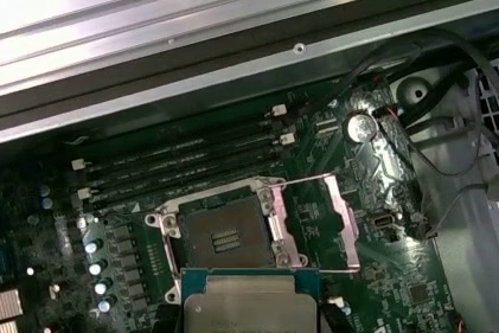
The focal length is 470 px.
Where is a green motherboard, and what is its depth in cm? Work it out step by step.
Position in the image: (74, 215)
Endpoints: (22, 302), (422, 216)
Size in pixels = sqrt((422 - 22)^2 + (302 - 216)^2) = 409 px
Real size: about 28.2 cm
Depth = focal length * real size / size in pixels = 470 * 28.2 / 409 = 32.4 cm
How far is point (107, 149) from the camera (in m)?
0.336
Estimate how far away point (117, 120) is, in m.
0.315
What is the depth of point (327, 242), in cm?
33.2
